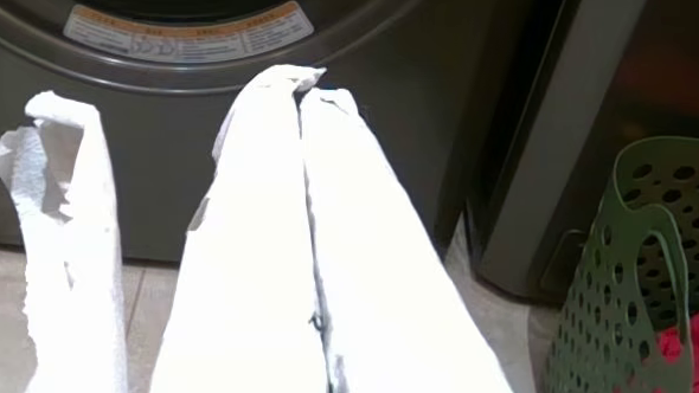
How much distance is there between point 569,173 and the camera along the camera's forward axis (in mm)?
827

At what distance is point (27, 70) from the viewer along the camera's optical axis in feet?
2.343

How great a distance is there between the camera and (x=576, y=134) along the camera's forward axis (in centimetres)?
79.6

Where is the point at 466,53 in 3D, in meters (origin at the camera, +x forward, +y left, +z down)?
(0.741, -0.104, -0.134)

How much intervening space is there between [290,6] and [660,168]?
0.375m

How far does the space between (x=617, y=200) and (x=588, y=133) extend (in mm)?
121

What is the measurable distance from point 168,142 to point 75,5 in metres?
0.171

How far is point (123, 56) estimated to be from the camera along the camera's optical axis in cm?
73.7

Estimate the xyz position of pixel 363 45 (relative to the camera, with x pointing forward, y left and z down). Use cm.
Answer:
(72.1, -0.8, -14.0)

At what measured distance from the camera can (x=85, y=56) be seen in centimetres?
72.7

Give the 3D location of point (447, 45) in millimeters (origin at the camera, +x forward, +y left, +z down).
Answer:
(732, -86, -141)

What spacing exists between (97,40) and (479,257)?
1.699 feet

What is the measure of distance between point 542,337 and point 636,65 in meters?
0.367

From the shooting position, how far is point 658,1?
26.89 inches

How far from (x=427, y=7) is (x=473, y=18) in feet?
0.147

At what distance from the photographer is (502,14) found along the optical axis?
723 millimetres

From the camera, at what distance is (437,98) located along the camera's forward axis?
0.779 meters

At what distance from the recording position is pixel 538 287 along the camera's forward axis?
0.956 metres
